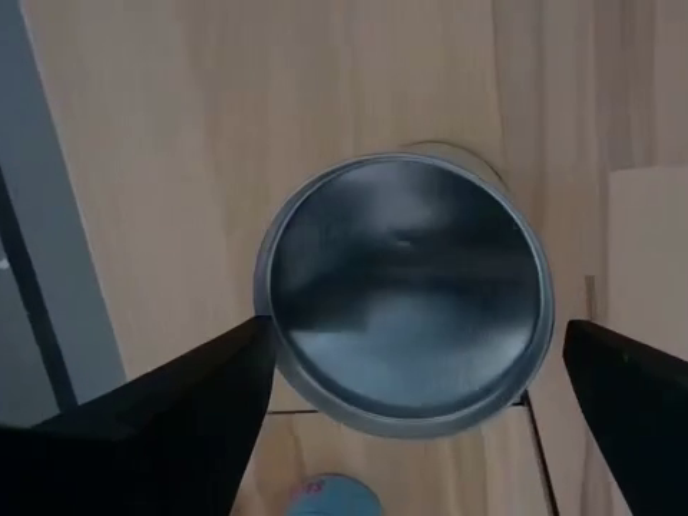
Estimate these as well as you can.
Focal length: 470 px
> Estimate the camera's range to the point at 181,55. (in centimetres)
Roughly 20.2 centimetres.
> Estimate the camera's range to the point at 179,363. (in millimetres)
Roughly 81 millimetres.
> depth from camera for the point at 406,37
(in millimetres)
Roughly 178 millimetres.
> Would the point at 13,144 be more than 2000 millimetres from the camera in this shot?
No.
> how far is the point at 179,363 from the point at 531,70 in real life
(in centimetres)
Roughly 20.1 centimetres.
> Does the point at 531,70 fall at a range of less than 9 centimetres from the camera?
No.
